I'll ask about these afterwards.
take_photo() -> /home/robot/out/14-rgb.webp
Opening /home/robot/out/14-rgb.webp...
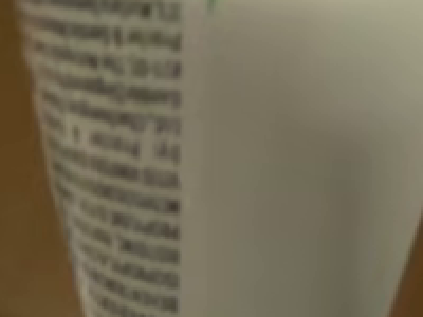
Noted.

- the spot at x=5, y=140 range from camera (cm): 36.8
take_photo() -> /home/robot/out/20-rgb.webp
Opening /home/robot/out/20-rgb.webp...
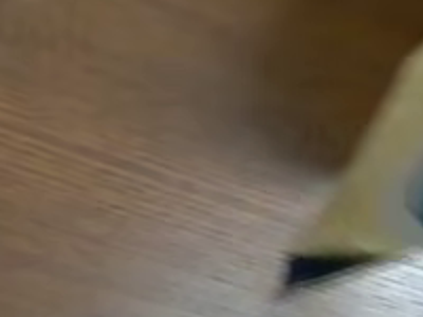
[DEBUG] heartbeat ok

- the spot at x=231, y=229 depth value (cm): 17.8
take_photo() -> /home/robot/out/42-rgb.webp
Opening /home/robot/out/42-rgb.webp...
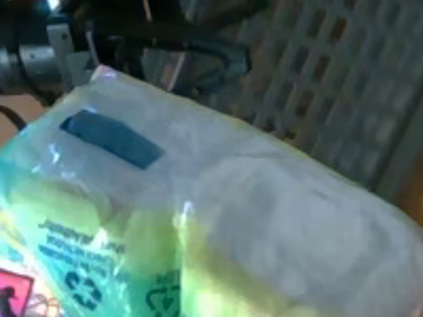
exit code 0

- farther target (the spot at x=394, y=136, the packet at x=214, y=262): spot at x=394, y=136
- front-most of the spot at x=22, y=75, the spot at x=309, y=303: spot at x=309, y=303
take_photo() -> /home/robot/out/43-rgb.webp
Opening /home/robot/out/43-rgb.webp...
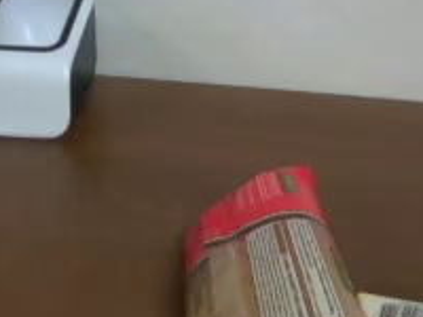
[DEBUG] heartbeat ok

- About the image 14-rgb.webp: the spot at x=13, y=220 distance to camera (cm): 36.5
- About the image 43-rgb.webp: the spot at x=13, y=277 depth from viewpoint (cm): 39.5
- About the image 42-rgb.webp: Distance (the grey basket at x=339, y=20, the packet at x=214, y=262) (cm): 60.8
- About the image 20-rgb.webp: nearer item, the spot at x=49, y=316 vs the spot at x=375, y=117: spot at x=375, y=117
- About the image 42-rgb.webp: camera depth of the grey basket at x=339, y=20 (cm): 65.1
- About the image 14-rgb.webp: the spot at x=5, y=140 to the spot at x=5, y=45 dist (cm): 5.2
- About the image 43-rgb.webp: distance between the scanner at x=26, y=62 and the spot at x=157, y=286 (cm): 22.4
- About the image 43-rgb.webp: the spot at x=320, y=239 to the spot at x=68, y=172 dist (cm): 23.8
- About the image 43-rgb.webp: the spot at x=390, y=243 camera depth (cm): 43.2
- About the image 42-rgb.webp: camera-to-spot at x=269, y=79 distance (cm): 65.7
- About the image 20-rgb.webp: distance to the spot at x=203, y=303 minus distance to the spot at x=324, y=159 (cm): 2.9
